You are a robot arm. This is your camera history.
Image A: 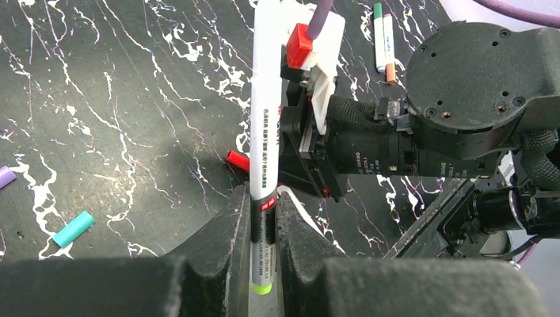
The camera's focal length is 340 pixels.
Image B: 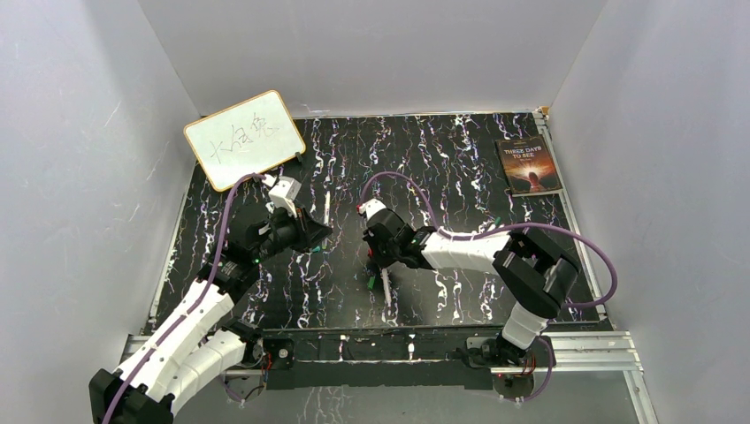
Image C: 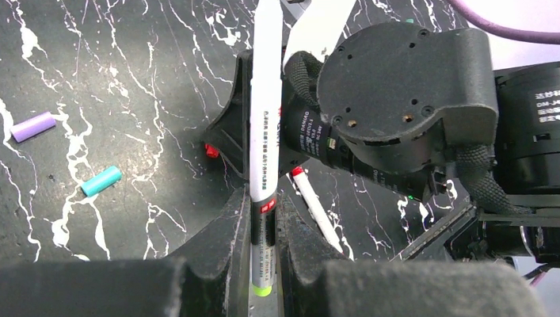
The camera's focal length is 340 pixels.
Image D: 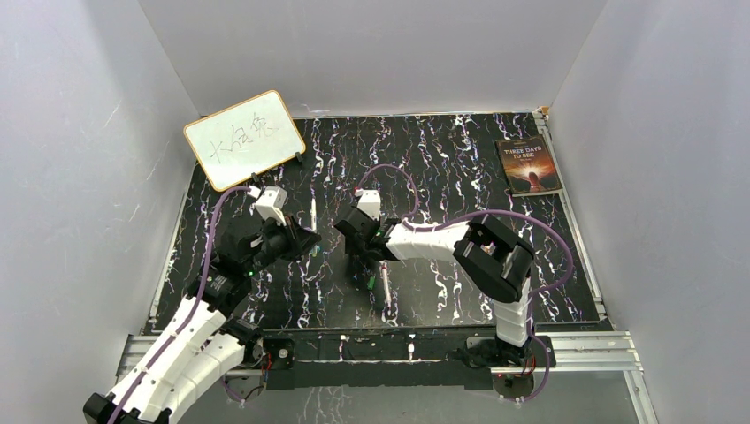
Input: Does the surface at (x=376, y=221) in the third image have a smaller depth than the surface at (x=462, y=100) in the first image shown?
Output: No.
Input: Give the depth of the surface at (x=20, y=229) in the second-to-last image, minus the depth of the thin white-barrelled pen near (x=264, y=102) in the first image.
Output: 135 mm.
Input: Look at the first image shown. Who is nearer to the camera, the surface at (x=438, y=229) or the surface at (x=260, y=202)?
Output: The surface at (x=260, y=202).
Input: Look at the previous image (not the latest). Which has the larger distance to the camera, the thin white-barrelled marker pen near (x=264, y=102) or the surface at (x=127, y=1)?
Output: The surface at (x=127, y=1).
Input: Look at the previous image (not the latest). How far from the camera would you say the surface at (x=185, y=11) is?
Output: 358 mm.
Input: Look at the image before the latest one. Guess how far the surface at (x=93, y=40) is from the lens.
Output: 302 mm.
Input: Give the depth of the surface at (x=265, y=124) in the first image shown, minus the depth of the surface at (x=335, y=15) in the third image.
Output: -121 mm.
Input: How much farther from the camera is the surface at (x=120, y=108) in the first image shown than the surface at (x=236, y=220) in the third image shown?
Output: 207 mm.
